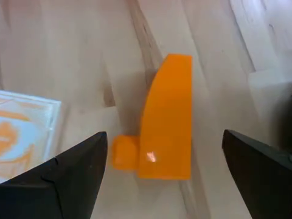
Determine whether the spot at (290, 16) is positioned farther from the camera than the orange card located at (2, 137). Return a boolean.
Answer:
true
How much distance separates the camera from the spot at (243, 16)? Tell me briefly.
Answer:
The camera is separated from the spot at (243, 16) by 20.8 centimetres.
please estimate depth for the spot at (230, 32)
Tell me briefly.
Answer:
The depth of the spot at (230, 32) is 20.3 centimetres.
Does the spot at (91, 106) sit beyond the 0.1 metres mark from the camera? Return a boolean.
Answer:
true
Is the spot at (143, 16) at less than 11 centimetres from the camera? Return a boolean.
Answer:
false
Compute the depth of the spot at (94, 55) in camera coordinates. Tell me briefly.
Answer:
From the viewpoint of this photo, the spot at (94, 55) is 17.9 centimetres away.
